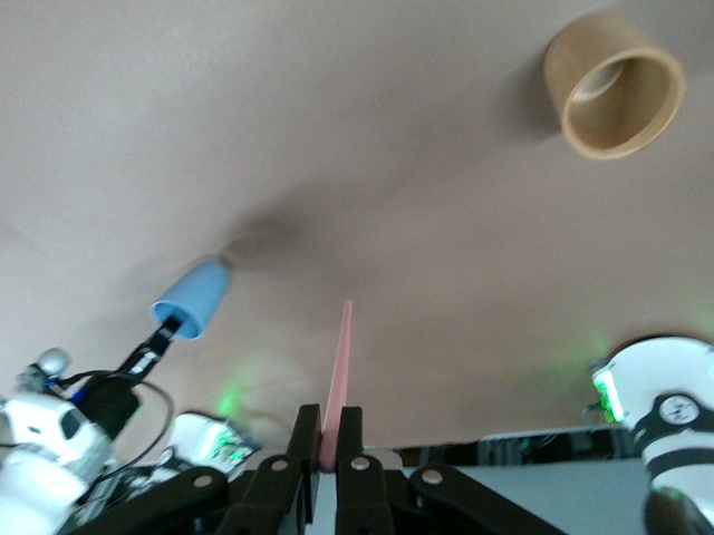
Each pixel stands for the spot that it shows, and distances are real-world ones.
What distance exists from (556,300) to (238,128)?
49.6cm

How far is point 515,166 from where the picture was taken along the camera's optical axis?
1.636 feet

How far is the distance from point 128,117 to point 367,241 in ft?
1.158

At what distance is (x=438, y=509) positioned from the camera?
3.94 inches

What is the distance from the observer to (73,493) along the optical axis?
49.0cm

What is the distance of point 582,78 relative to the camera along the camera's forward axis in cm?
31.5

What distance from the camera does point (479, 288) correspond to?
24.97 inches

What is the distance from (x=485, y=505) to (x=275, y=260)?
0.607 m

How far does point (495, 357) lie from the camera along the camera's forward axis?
73.2cm

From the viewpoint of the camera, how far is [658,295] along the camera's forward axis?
0.581 meters

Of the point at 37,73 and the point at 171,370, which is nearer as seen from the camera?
the point at 37,73

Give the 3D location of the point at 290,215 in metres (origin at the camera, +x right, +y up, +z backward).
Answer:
(-0.097, 0.076, -0.612)

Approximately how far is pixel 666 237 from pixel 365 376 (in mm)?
545

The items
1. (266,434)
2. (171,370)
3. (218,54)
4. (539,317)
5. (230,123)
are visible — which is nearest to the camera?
(218,54)

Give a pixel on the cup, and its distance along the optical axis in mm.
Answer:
(193, 297), 568 mm

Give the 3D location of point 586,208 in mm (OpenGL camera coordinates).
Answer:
(273, 73, -517)

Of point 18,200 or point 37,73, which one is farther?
point 18,200

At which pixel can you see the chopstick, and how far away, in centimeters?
(340, 356), 23.6 centimeters

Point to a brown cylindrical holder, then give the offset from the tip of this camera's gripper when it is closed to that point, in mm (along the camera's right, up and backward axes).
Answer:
(613,84), offset (254, 237, -246)

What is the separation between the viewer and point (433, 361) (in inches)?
30.42
